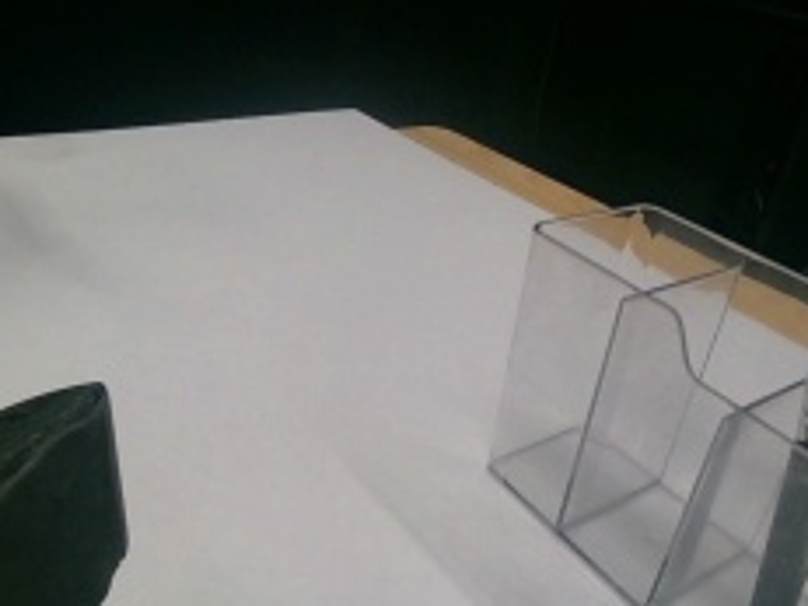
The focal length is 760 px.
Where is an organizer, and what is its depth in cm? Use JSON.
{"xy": [648, 453], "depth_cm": 22.5}
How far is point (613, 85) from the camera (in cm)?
153.2
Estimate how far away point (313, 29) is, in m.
1.123
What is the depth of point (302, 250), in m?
0.442
